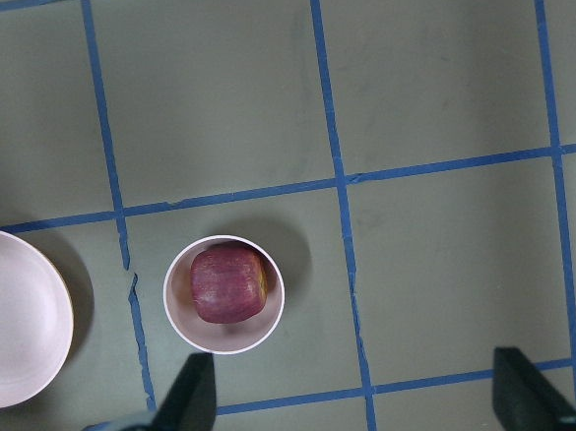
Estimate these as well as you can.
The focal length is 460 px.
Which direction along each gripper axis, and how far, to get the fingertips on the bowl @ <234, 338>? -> left 0.102 m, down 0.127 m, forward 0.314 m
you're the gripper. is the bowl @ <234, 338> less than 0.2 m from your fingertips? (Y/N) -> N
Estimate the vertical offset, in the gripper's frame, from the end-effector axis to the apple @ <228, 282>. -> down 0.060 m
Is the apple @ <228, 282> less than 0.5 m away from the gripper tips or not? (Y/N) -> Y
